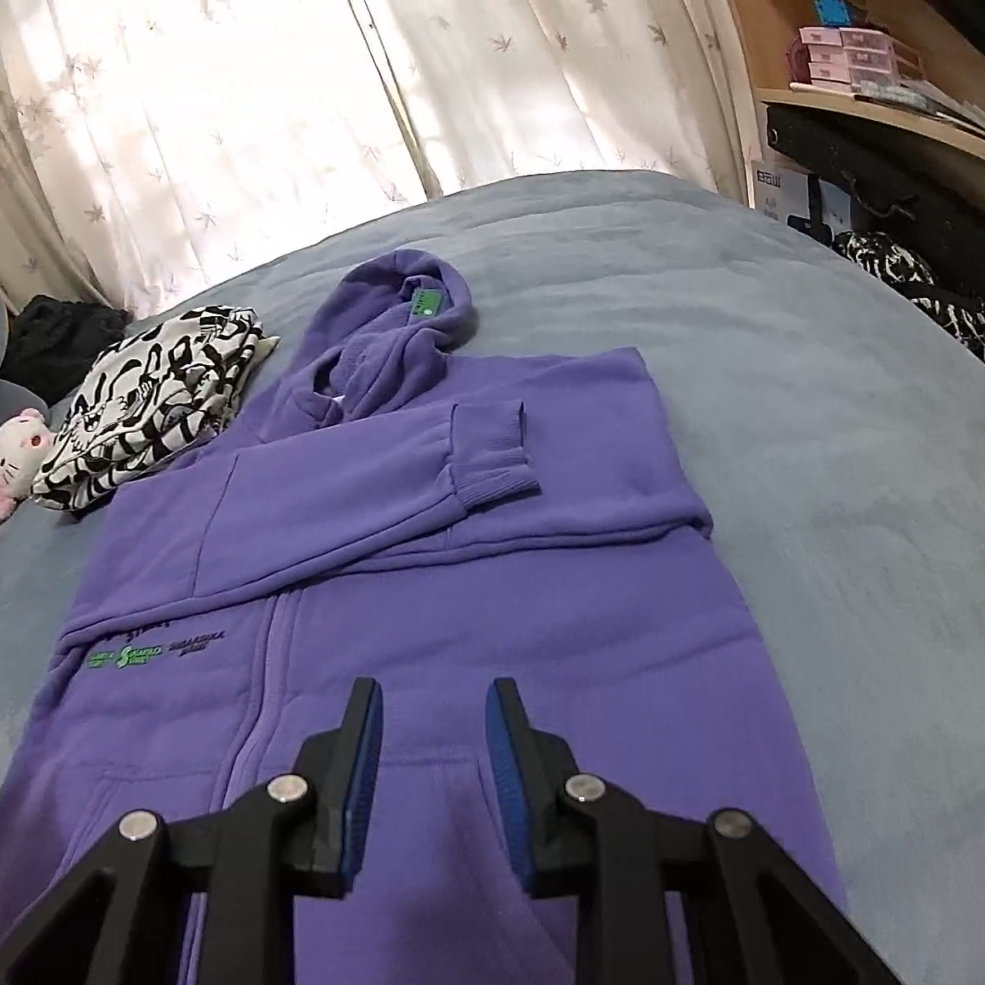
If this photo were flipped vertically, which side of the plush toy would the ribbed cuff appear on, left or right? right
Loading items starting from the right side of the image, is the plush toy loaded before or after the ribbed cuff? after
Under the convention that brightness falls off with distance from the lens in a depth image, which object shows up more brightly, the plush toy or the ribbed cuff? the ribbed cuff
